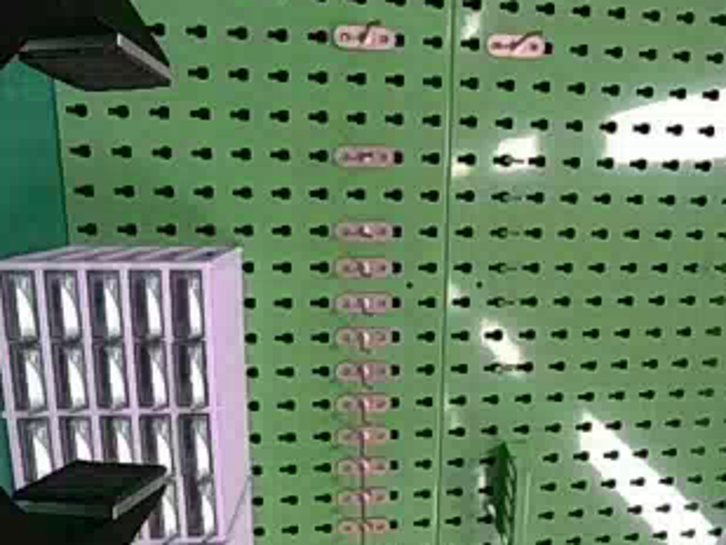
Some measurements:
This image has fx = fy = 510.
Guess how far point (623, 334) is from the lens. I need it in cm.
73.2

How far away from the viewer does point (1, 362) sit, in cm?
56.3

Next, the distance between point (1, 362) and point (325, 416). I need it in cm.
38.5

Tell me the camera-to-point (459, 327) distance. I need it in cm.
71.7

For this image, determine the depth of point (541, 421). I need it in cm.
74.4

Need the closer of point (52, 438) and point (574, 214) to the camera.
point (52, 438)

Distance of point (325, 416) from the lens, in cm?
73.8

